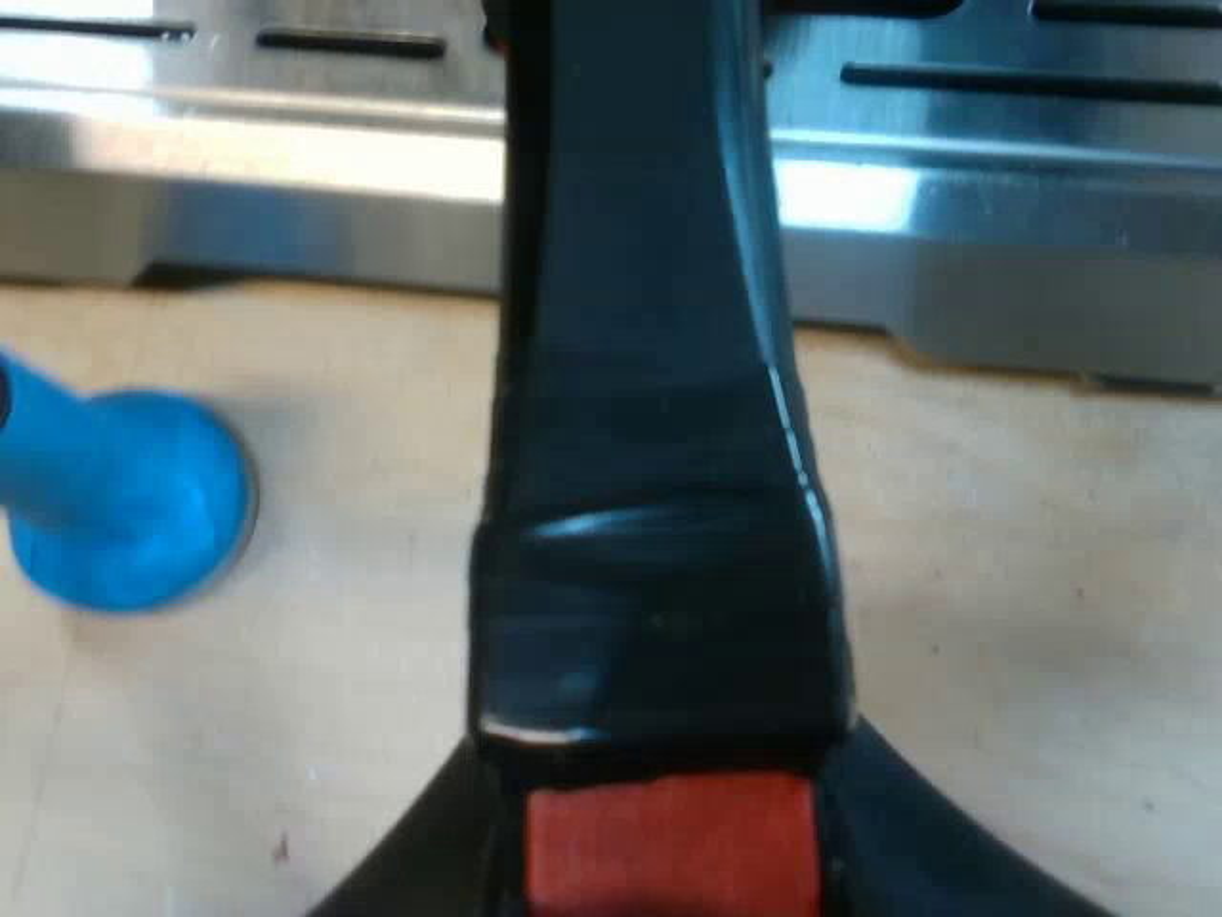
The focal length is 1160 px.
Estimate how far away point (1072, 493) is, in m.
0.25
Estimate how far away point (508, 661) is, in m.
0.08
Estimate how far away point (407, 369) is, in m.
0.27
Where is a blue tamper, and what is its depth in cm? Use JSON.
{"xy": [125, 501], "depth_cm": 22.2}
